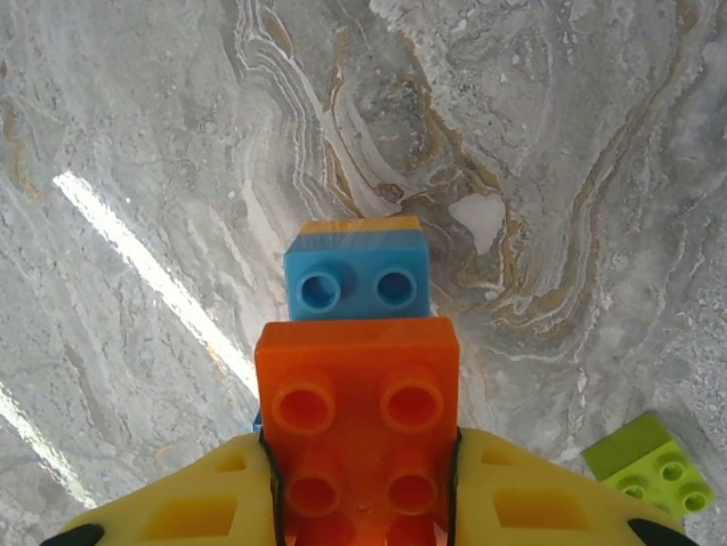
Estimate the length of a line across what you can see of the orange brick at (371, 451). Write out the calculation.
True size ~ 2.9 cm
Opposite edges: (272, 451), (450, 451)
Size in pixels = 450 - 272 = 178 px
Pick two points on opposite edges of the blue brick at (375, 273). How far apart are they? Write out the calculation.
True size ~ 2.8 cm
Opposite edges: (287, 277), (428, 272)
Size in pixels = sqrt((428 - 287)**2 + (277 - 272)**2) = 141 px
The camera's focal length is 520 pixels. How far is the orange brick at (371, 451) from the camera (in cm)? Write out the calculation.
Distance = focal length * true size / size in pixels = 520 * 2.9 / 178 = 8.5 cm
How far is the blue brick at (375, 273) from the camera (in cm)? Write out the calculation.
Distance = focal length * true size / size in pixels = 520 * 2.8 / 141 = 10.3 cm
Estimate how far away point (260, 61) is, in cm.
17.5
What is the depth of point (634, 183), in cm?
18.1
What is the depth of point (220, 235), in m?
0.19
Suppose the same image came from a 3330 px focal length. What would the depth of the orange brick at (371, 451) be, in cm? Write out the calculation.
Distance = focal length * true size / size in pixels = 3330 * 2.9 / 178 = 54.3 cm
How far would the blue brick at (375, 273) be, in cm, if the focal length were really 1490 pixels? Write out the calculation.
Distance = focal length * true size / size in pixels = 1490 * 2.8 / 141 = 29.6 cm
